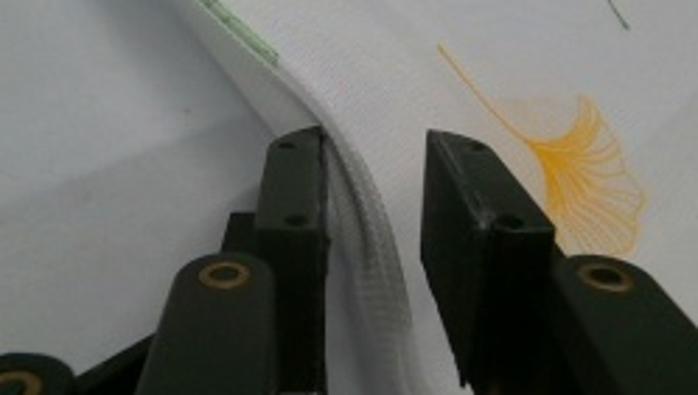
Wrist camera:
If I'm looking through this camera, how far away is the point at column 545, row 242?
3.0 inches
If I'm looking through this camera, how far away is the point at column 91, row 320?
3.5 inches
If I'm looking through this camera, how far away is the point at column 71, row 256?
3.7 inches
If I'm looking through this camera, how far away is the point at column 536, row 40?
6.6 inches
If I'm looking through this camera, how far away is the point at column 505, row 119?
5.9 inches
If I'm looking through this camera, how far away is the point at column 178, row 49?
3.8 inches
